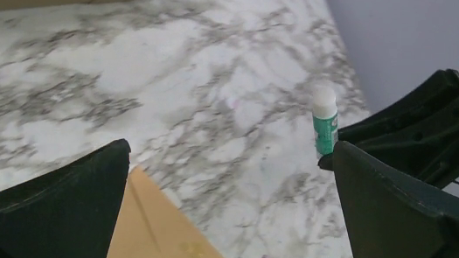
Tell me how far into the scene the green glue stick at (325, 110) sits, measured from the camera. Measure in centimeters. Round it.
27 centimeters from the camera.
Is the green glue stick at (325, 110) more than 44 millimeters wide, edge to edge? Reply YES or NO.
NO
